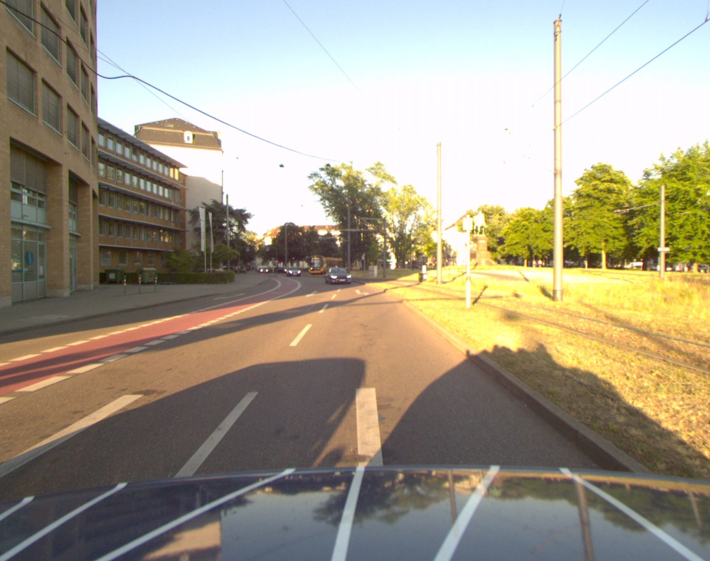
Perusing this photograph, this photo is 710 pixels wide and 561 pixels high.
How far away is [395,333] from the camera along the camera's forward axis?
965 cm

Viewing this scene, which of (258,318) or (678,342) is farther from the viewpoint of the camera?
(258,318)

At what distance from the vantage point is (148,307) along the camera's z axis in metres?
18.0

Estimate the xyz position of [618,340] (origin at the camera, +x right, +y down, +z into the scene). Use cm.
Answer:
(585, 131, 874)

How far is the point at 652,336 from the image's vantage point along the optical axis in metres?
9.12

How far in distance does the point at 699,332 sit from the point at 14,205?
24700 millimetres

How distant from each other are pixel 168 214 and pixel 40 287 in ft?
125

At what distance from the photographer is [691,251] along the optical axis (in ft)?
155

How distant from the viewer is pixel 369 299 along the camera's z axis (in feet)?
64.8

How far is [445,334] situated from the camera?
29.1 feet

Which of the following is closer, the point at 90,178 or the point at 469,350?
the point at 469,350

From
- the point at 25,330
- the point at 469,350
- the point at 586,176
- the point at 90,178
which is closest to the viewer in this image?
the point at 469,350

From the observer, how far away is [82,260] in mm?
25429

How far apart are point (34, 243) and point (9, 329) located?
31.5 ft

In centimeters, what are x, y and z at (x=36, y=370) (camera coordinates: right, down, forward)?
(-565, 159, 720)

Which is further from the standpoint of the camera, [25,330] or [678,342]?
[25,330]

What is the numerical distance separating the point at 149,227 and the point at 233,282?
19.1m

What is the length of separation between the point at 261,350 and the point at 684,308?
14813 mm

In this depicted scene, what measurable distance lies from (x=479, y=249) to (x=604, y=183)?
24.4 m

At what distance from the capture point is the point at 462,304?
1617 cm

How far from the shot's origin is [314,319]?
41.9ft

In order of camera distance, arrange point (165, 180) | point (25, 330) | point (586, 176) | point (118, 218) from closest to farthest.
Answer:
point (25, 330) → point (118, 218) → point (165, 180) → point (586, 176)

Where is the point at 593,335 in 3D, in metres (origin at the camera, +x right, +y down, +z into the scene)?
(5.58, 1.28, 9.23)
